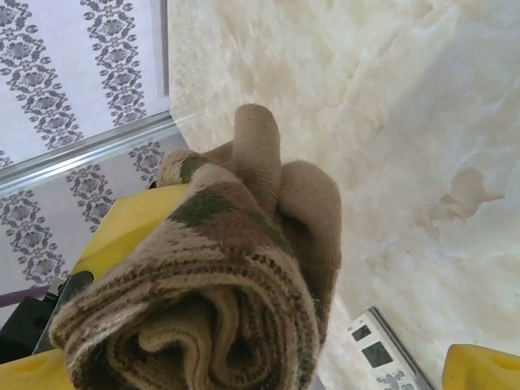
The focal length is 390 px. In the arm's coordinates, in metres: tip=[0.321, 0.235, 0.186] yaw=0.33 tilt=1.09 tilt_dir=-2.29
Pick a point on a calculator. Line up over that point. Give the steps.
Calculator: at (407, 387)
Spot straight below the gripper: (269, 364)
Gap right in the picture ≈ 0.008 m
Gap up in the picture ≈ -0.311 m
Picture right, in the arm's axes = (cos(yaw), sin(yaw)) = (cos(0.33), sin(0.33)) = (0.946, 0.324)
Picture up, in the arm's axes = (-sin(yaw), cos(yaw)) = (-0.324, 0.946)
Move = gap right × picture right + gap up × picture up = 0.008 × (0.946, 0.324) + (-0.311) × (-0.324, 0.946) = (0.108, -0.292) m
New position = tip + move = (0.321, 0.235) + (0.108, -0.292) = (0.429, -0.057) m
Length of the move = √(0.108² + (-0.292)²) = 0.311 m
Lined up before moving (within 0.02 m)? 0.311 ≥ 0.02, so no
